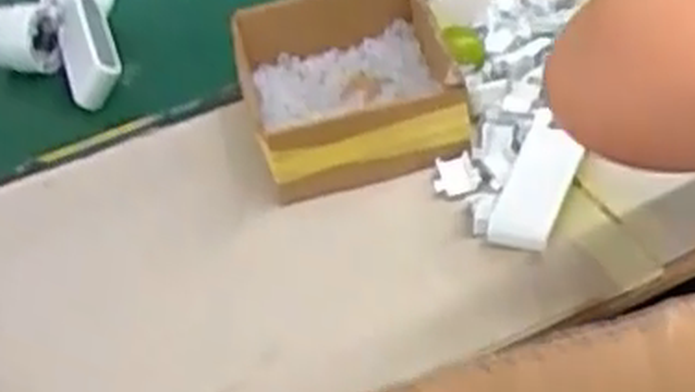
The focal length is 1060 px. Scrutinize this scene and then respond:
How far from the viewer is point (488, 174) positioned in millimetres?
683

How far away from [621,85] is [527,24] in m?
0.332

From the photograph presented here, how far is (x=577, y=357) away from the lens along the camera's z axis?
31.2 cm

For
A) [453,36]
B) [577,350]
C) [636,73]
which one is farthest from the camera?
[453,36]

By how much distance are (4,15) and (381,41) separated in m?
0.347

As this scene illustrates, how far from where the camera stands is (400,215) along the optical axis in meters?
0.691

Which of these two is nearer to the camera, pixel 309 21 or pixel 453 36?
pixel 453 36

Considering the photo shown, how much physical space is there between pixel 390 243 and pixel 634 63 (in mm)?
228

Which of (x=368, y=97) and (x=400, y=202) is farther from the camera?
(x=368, y=97)

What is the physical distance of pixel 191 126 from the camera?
80.6cm

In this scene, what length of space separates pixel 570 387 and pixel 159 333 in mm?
359

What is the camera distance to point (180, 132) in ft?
2.663

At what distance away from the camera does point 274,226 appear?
0.680m

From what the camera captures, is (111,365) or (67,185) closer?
(111,365)

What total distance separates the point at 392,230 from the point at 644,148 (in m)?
0.221

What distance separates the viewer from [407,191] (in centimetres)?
70.3

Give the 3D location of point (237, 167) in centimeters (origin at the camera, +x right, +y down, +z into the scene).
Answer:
(-7.7, -2.0, 74.6)

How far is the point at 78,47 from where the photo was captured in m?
0.933

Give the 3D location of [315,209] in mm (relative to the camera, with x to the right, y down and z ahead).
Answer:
(-21, 9, 699)

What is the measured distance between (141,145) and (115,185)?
0.053 m

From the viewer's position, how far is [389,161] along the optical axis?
703 mm

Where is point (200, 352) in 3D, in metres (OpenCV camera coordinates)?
(-0.083, 0.089, 0.604)

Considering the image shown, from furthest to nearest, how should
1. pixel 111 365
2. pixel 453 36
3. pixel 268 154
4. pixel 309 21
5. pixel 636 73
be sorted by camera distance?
pixel 309 21 → pixel 453 36 → pixel 268 154 → pixel 111 365 → pixel 636 73
